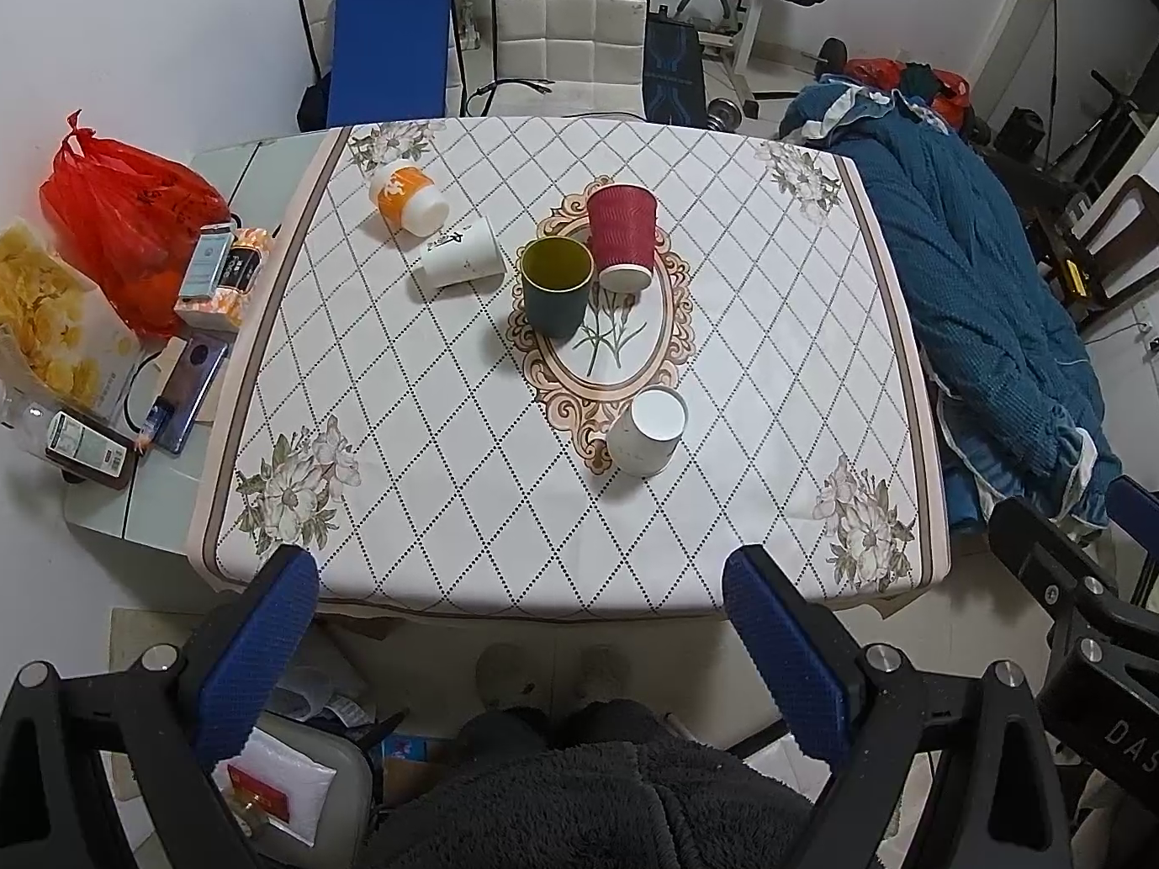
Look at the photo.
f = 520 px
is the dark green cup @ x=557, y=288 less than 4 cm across No
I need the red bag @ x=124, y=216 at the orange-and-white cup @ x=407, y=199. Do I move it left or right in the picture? Right
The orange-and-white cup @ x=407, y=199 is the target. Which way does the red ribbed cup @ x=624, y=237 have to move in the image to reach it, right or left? Left
